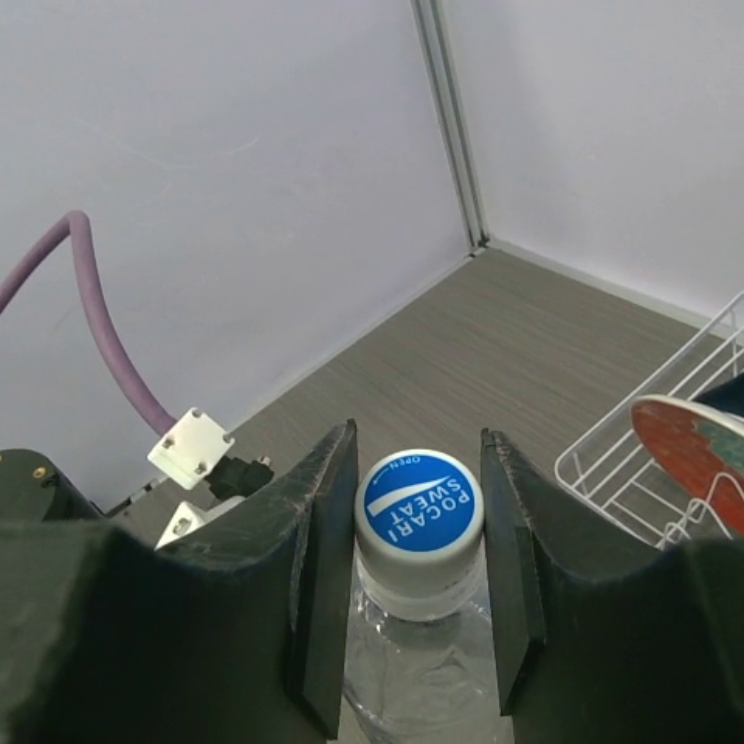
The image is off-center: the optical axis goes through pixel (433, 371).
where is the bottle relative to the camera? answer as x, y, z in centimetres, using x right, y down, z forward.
(-0.4, 7.9, 16.7)

